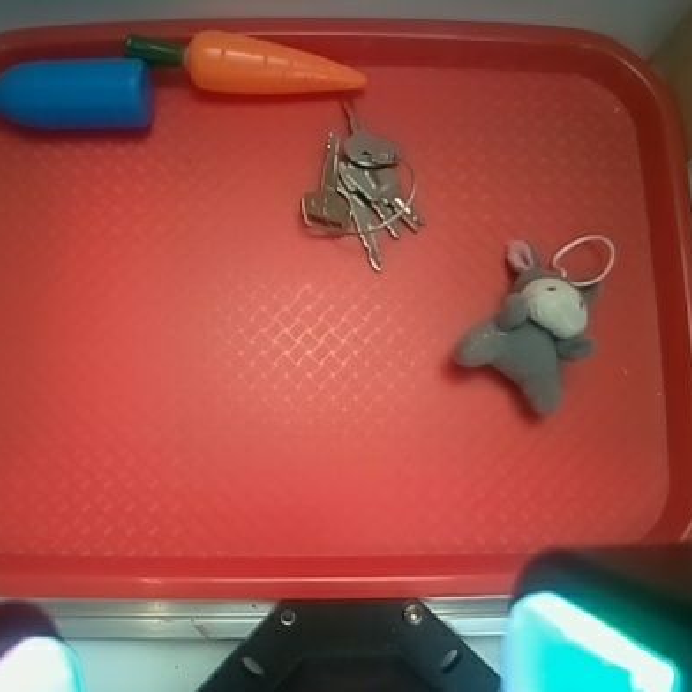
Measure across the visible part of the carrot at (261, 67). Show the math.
Physical size: about 12.5 cm
Edges: (126, 47), (365, 84)
Apparent size = sqrt((365 - 126)^2 + (84 - 47)^2) = 242 px
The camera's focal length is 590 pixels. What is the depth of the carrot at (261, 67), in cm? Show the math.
Distance from the camera = focal length * physical size / apparent size = 590 * 12.5 / 242 = 30.5 cm
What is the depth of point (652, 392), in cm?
29.6
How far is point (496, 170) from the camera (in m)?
0.30
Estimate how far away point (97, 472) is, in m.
0.29
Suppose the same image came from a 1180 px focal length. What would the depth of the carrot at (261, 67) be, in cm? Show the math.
Distance from the camera = focal length * physical size / apparent size = 1180 * 12.5 / 242 = 61.0 cm
